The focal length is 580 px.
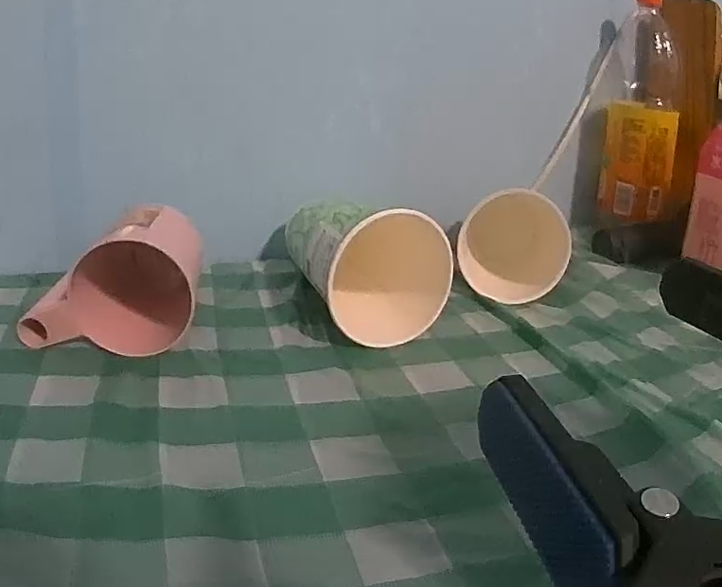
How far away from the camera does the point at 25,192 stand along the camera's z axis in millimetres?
381

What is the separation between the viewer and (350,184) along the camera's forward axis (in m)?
0.499

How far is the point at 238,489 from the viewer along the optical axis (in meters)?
0.238

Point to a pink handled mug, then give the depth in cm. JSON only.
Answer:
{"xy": [125, 293], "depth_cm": 37.2}

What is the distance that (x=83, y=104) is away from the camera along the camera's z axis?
1.233 feet

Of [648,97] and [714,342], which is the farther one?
[648,97]

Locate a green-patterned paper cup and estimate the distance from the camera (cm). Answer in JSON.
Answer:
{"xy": [377, 275], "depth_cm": 41.1}

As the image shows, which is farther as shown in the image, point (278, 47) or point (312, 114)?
point (312, 114)

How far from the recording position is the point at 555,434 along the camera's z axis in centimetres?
9.3

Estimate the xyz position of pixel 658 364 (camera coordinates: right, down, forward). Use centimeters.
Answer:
(20.7, 5.4, 36.4)

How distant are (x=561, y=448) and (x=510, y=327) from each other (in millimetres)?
329

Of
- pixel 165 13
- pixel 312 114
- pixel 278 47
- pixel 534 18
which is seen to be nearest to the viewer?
pixel 165 13

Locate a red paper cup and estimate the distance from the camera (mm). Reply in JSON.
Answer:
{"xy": [512, 247], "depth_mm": 473}

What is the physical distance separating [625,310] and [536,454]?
0.392 meters

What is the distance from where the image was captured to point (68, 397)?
0.274 m

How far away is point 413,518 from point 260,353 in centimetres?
15.2

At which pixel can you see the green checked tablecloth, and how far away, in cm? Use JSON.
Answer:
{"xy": [239, 477], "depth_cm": 24.4}

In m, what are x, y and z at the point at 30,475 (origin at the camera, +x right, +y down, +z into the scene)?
(-0.138, 0.085, 0.216)

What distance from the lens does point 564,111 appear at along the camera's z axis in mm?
584

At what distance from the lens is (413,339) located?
0.382 metres

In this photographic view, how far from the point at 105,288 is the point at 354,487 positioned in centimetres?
21.4
